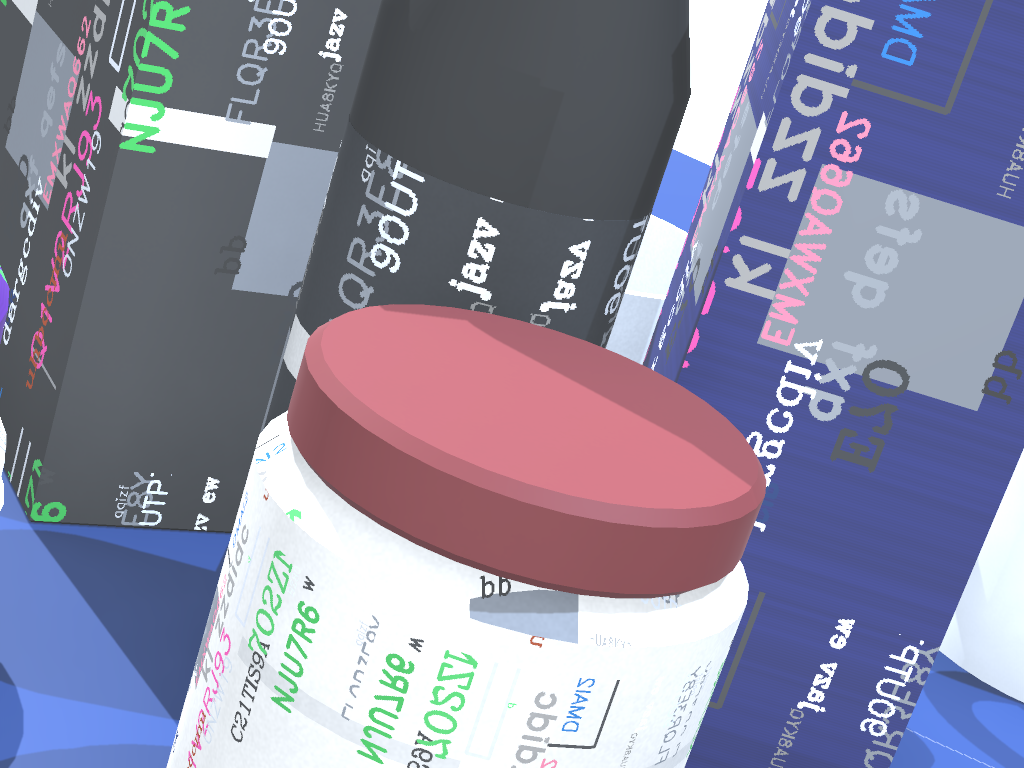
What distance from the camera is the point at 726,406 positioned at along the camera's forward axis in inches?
15.26

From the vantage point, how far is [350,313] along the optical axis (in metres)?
0.33

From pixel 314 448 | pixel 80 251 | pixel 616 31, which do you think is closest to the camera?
pixel 314 448

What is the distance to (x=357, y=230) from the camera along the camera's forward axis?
369 mm

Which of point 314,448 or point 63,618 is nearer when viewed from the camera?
point 314,448

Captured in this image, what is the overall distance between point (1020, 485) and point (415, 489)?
0.26 meters

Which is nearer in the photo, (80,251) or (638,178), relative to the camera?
(638,178)

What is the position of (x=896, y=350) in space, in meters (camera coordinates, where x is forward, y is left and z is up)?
(0.382, -0.072, 0.006)

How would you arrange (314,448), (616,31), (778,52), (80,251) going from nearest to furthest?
(314,448) → (616,31) → (778,52) → (80,251)

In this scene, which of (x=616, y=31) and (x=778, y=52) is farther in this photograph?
(x=778, y=52)

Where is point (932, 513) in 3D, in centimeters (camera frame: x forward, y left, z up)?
(39.2, -8.1, -2.5)

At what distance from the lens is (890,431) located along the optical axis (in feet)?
1.27

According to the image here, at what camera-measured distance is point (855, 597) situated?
1.310 feet

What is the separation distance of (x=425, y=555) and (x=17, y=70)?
0.785 ft

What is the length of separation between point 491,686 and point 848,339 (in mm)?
125

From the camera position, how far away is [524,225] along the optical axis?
1.177 feet

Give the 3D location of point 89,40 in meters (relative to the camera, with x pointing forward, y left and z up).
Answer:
(0.436, 0.091, 0.074)

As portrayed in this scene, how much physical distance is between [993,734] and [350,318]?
237mm

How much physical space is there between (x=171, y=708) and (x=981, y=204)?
0.592ft

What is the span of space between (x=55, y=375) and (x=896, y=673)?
187 millimetres

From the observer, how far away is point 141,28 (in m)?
0.41

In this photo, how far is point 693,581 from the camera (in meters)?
0.30

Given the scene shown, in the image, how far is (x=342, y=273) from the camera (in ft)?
1.22
